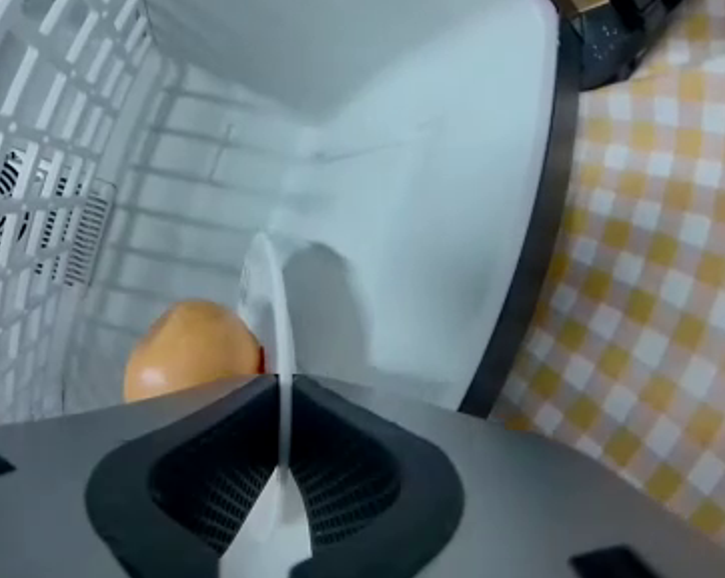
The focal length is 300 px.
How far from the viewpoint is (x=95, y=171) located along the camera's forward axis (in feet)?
0.491

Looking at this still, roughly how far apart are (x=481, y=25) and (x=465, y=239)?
0.091 meters

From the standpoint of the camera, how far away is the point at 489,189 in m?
0.099

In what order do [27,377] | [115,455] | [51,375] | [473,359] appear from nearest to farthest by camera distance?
[115,455]
[473,359]
[27,377]
[51,375]

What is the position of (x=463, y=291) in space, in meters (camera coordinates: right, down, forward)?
(0.033, 0.001, 0.103)

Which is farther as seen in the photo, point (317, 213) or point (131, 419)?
point (317, 213)

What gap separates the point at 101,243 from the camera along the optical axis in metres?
0.188

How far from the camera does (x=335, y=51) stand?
0.459 ft

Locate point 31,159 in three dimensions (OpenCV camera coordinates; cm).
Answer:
(-14.6, -5.3, 7.6)

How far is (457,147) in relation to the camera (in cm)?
11.2

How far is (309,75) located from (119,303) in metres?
0.244

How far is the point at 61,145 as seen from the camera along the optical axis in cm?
9.4

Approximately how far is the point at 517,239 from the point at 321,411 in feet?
0.263

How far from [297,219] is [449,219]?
0.151 m

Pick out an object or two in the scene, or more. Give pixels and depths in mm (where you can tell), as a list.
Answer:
- orange (191,349): 106 mm
- white wire shelf (41,185)

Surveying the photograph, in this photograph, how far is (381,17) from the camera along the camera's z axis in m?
0.108

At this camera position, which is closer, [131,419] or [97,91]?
[131,419]

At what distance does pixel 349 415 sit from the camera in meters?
0.090
